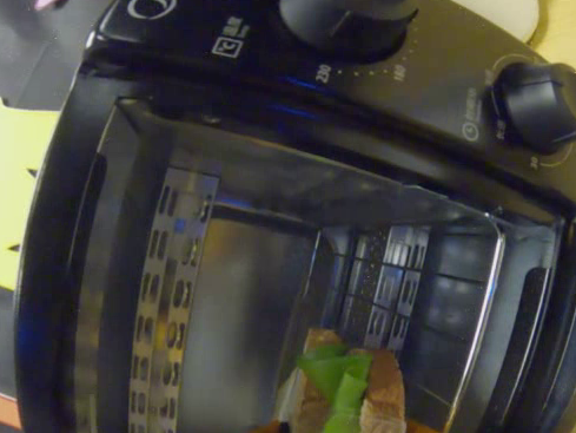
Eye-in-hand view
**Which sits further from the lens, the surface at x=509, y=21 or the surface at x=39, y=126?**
Between the surface at x=39, y=126 and the surface at x=509, y=21, the greater distance from the camera belongs to the surface at x=39, y=126.

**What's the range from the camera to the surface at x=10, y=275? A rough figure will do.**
From the look of it, the surface at x=10, y=275 is 462 mm from the camera.

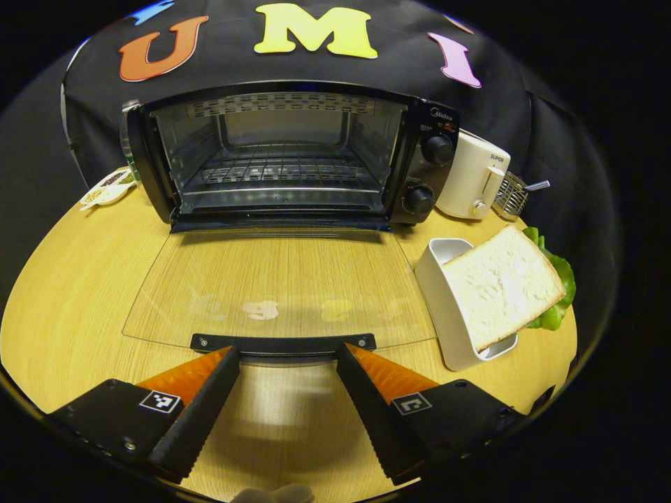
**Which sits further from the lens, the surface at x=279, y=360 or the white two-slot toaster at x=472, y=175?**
Between the white two-slot toaster at x=472, y=175 and the surface at x=279, y=360, the greater distance from the camera belongs to the white two-slot toaster at x=472, y=175.

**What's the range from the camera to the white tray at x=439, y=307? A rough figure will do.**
From the look of it, the white tray at x=439, y=307 is 187 mm from the camera.

